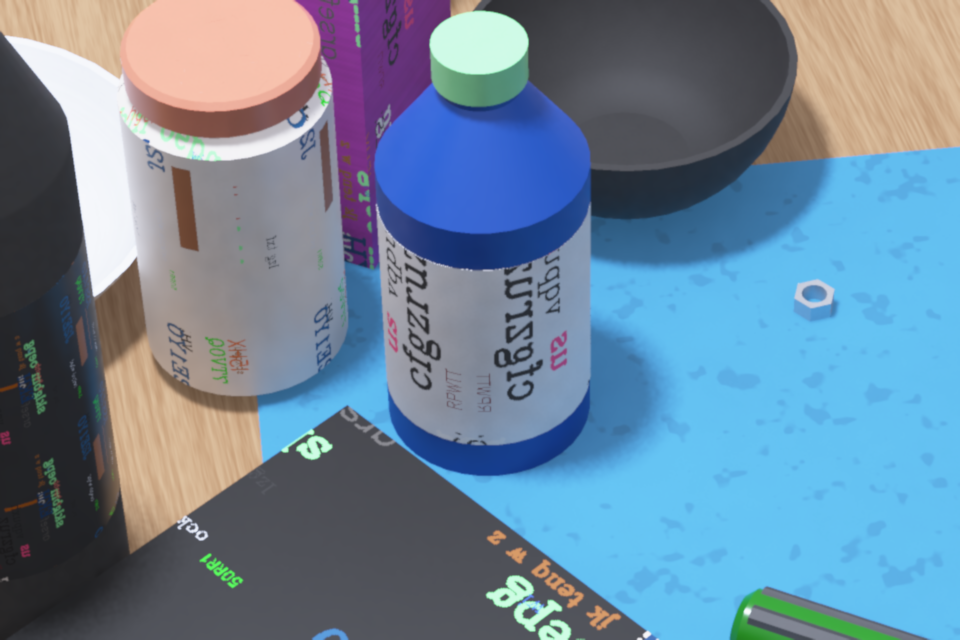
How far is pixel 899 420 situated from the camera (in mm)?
1128

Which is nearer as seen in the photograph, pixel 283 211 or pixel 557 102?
pixel 283 211

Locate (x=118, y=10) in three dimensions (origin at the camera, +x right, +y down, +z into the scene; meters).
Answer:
(-0.140, -0.120, 1.298)

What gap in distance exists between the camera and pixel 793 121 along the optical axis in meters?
1.242

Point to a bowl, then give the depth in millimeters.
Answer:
(661, 91), 1241 millimeters

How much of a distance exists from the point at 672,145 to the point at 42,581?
31.1 cm

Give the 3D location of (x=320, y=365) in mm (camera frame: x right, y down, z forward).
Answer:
(-54, 15, 1141)

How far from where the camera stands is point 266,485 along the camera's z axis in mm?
1082

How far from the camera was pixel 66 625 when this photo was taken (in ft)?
3.417

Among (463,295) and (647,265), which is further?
(647,265)

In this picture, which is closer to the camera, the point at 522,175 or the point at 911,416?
the point at 522,175

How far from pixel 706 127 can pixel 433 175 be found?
0.707ft

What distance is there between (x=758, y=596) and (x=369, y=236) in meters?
0.216

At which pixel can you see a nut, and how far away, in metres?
[817,293], 1.169 metres

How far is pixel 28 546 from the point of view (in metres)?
1.028

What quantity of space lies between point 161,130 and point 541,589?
0.619 feet

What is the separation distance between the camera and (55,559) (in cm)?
103.8

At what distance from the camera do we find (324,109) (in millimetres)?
1076

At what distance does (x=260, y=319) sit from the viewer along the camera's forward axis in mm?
1111
